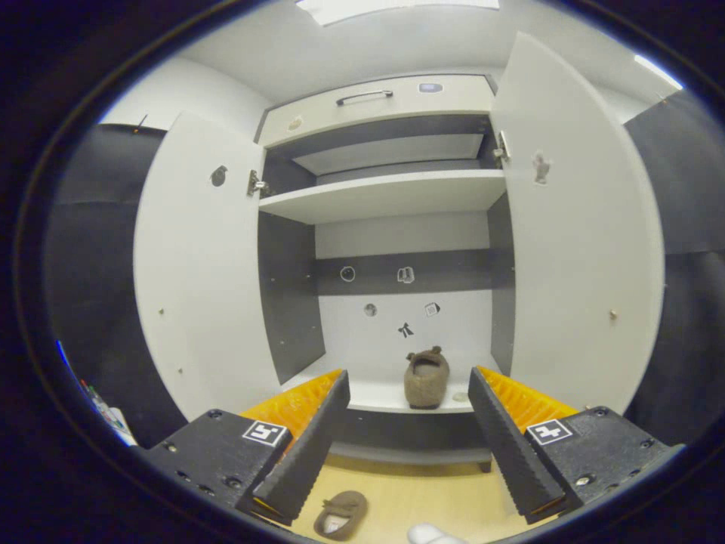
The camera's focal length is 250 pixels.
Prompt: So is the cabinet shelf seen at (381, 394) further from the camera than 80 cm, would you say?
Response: no

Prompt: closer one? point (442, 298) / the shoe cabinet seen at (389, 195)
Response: the shoe cabinet seen at (389, 195)

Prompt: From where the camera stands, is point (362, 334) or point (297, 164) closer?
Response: point (297, 164)

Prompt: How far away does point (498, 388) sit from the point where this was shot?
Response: about 9.9 cm

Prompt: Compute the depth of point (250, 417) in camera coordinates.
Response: about 8.1 cm

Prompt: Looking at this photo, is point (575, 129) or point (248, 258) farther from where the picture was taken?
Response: point (248, 258)

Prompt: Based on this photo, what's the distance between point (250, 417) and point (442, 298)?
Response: about 59.2 cm

